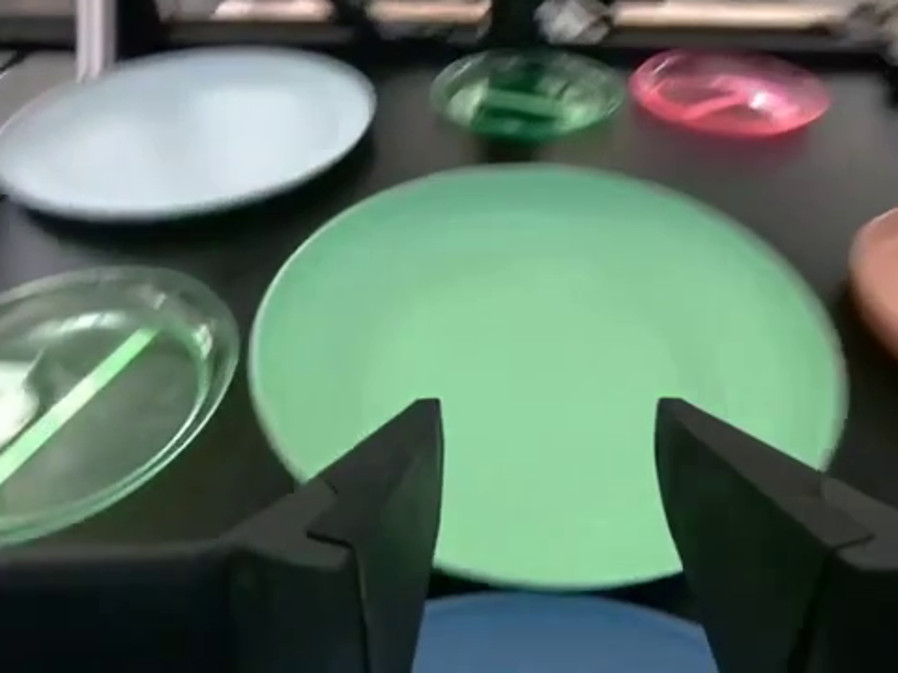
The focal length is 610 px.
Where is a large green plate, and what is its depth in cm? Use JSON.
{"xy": [543, 337], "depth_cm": 30.3}
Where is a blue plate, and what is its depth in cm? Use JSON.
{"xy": [565, 634], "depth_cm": 19.8}
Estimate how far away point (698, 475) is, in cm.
8.7
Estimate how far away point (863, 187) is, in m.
0.43
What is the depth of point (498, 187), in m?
0.36
